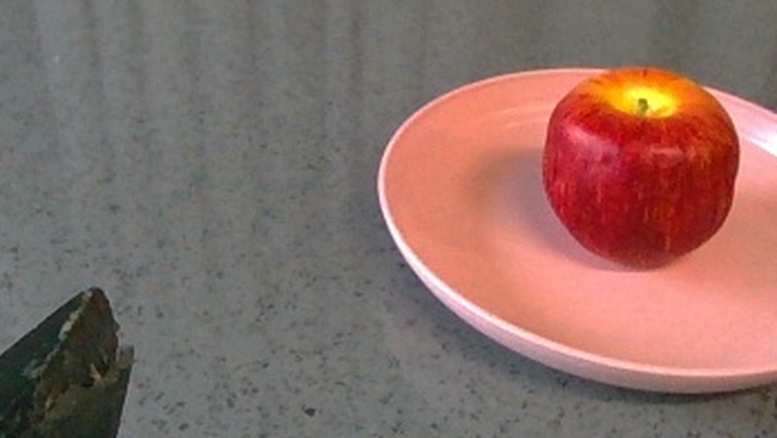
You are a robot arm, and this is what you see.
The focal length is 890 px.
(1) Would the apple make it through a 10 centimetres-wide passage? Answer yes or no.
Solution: yes
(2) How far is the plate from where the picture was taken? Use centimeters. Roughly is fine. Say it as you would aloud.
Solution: thirty-five centimetres
